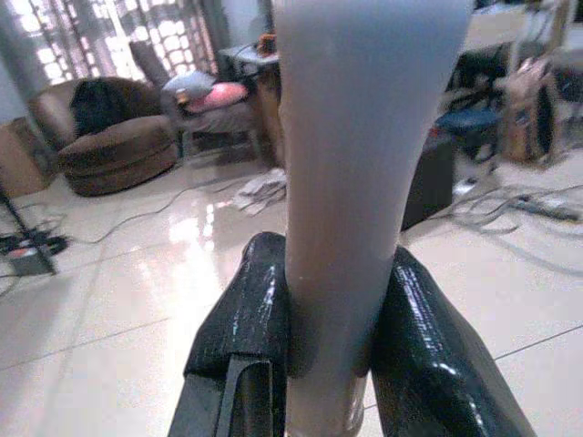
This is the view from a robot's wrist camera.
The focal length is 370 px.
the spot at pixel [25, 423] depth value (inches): 35.1
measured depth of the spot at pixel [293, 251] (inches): 2.5
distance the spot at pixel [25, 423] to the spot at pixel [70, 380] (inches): 4.8
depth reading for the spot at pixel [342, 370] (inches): 3.0
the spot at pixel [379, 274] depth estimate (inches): 2.5
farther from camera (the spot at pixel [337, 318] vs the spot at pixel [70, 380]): spot at pixel [70, 380]
